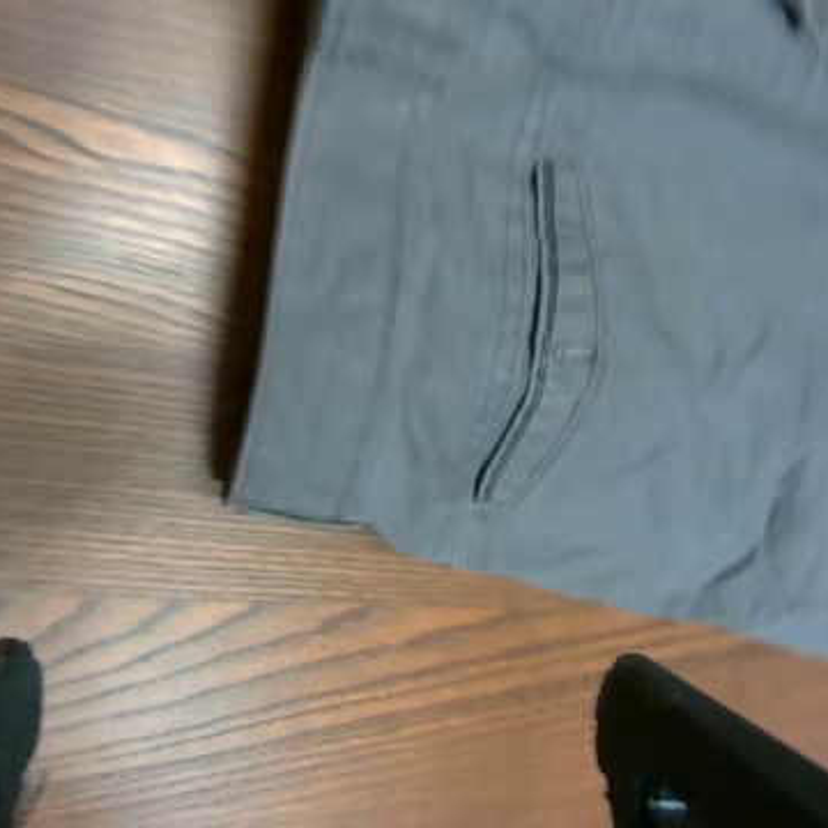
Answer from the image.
The camera's distance to the slit back pocket at x=564, y=290 comes out to 31 centimeters.
Measured sideways from the fingers, the position of the slit back pocket at x=564, y=290 is 10 centimeters right.
Horizontally, the grey cloth at x=661, y=355 is offset from the gripper to the right.
